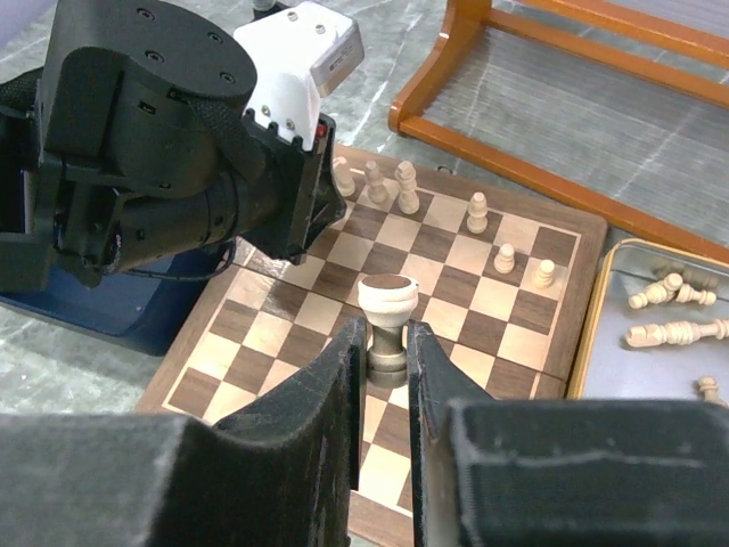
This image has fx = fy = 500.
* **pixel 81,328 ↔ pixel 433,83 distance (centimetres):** 38
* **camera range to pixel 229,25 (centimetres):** 60
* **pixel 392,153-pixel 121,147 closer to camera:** pixel 121,147
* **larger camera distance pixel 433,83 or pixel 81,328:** pixel 433,83
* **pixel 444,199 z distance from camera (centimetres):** 42
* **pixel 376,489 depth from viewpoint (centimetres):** 33
